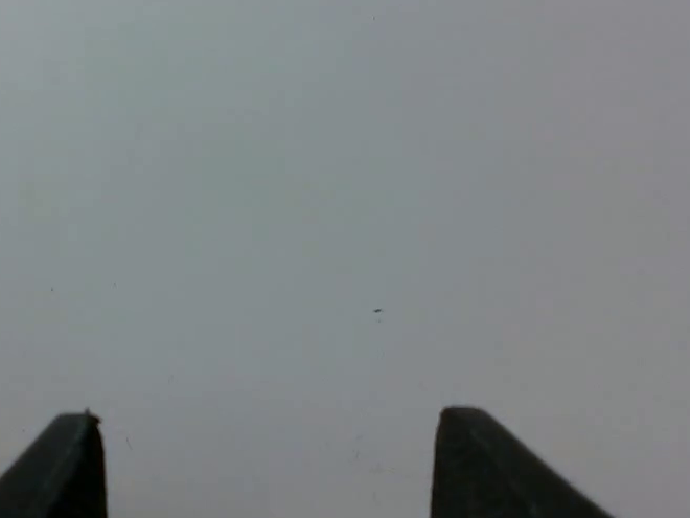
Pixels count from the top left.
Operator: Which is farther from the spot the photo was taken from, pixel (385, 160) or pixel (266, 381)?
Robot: pixel (266, 381)
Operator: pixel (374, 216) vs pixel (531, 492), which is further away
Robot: pixel (374, 216)
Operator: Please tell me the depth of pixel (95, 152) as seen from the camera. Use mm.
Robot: 632
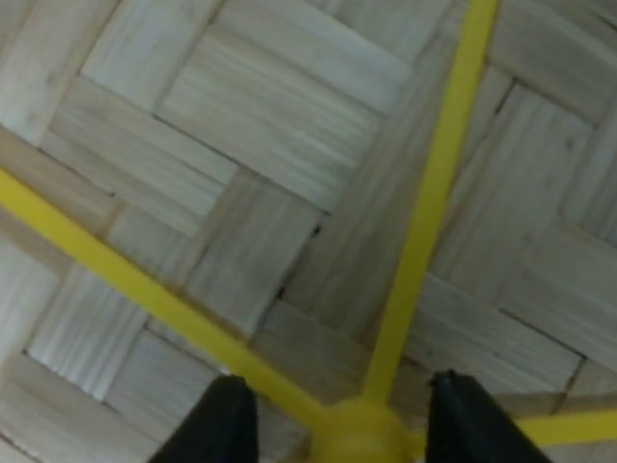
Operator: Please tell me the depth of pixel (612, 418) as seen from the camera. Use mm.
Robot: 126
